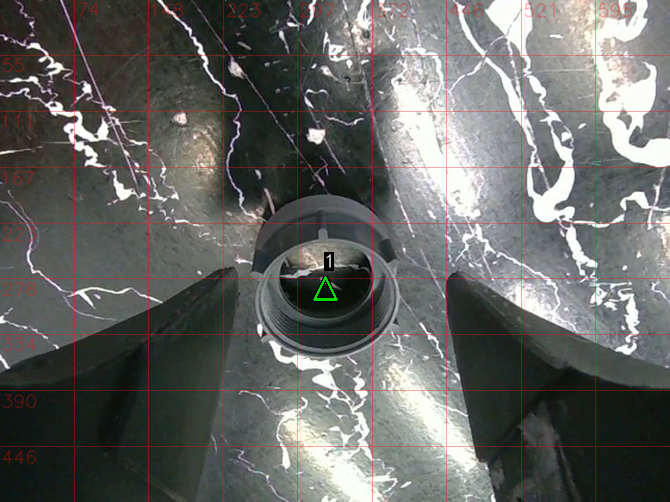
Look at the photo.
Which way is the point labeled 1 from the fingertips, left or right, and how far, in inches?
0.3 to the left
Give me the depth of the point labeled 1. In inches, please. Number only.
7.9
